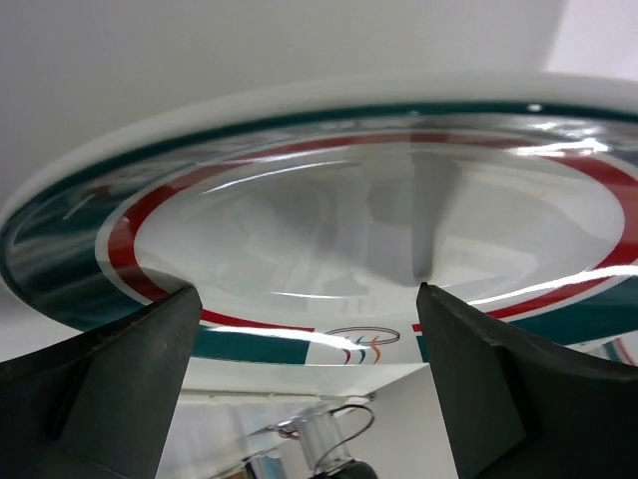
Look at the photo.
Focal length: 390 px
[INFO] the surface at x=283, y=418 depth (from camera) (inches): 20.7
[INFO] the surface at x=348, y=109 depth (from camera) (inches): 3.3
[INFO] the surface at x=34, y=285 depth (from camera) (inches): 4.4
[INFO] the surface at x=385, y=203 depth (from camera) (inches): 4.4
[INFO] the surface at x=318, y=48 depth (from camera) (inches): 2.8
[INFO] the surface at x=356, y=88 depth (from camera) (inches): 3.2
